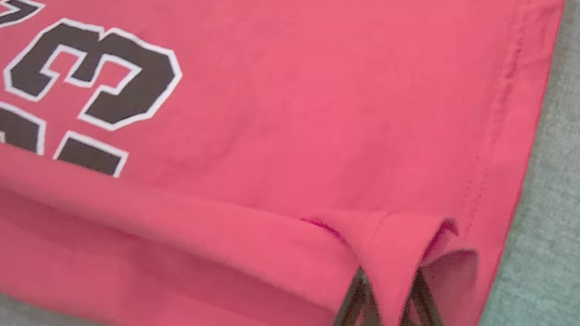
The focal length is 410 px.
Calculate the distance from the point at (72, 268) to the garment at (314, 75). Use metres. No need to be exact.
~0.11 metres.
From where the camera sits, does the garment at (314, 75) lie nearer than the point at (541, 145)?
No.
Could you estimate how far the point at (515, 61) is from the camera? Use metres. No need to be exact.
~0.15 metres.
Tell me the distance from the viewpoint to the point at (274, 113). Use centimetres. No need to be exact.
~17 centimetres.
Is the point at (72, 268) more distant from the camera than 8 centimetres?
Yes.
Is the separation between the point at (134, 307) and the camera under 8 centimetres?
No.
